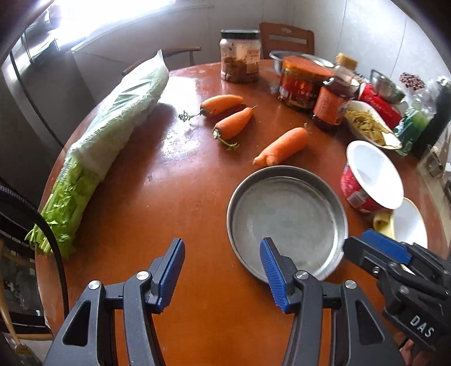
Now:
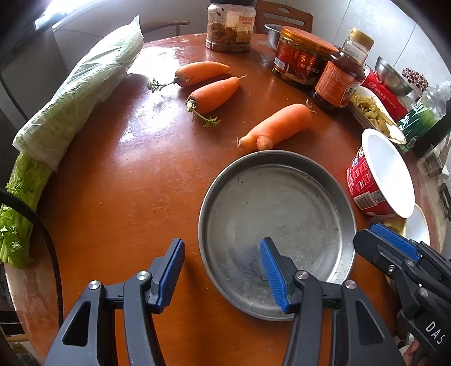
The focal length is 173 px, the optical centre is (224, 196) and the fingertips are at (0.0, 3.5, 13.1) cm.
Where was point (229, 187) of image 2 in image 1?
[246, 196]
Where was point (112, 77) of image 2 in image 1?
[148, 108]
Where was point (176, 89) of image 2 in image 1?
[202, 119]
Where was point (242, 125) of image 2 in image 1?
[255, 147]
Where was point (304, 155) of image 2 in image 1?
[304, 167]
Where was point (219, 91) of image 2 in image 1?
[237, 121]
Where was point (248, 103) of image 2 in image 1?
[260, 128]
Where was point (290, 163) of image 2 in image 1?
[292, 174]
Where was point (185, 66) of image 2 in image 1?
[208, 100]
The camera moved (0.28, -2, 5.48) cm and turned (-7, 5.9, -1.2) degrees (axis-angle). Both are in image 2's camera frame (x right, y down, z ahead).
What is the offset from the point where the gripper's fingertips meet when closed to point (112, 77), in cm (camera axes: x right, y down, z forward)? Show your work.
Same point in image 1: (148, 108)
Lens distortion: too large to triangulate
Depth ≈ 16.3 cm
Right of the camera ≈ -15.9 cm
Down from the camera ≈ -16.9 cm
From the fingertips = (right, down, depth) - fingertips = (-15.9, -16.9, 16.3) - (0.0, 3.5, 13.1) = (-15.9, -20.4, 3.2) cm
Is that point where the fingertips would close? no
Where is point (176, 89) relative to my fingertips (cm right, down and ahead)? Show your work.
Same point in image 1: (202, 119)
Lens distortion: too large to triangulate
Depth ≈ 20.1 cm
Right of the camera ≈ -6.6 cm
Down from the camera ≈ -15.0 cm
From the fingertips = (right, down, depth) - fingertips = (-6.6, -15.0, 20.1) - (0.0, 3.5, 13.1) = (-6.6, -18.5, 7.0) cm
Is that point where the fingertips would close? no
